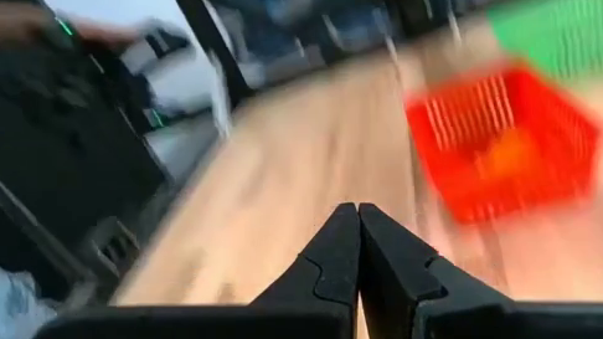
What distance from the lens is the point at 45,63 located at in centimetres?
81.0

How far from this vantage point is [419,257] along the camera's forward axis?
73mm

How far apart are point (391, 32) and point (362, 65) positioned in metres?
0.078

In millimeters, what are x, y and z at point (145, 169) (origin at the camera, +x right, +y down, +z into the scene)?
(-1010, -3, 2670)

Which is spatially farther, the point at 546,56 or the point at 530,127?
the point at 546,56

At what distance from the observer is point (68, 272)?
209.8 centimetres

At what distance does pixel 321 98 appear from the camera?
0.643 metres

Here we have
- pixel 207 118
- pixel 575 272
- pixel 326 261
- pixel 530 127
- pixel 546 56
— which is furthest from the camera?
pixel 207 118

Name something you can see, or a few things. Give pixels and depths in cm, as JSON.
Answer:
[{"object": "table", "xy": [346, 152], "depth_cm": 46.8}]

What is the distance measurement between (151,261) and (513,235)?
0.368 metres

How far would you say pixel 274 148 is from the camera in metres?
0.563

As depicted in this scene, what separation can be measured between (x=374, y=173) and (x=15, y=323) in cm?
198.3

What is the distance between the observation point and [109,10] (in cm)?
281.6

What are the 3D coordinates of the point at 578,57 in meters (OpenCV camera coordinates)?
(0.279, -0.112, 0.381)

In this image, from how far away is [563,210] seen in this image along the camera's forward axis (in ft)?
0.881

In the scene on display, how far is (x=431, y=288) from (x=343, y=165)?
385mm

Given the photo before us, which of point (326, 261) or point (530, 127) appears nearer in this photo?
point (326, 261)

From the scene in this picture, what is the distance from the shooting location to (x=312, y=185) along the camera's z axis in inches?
17.31
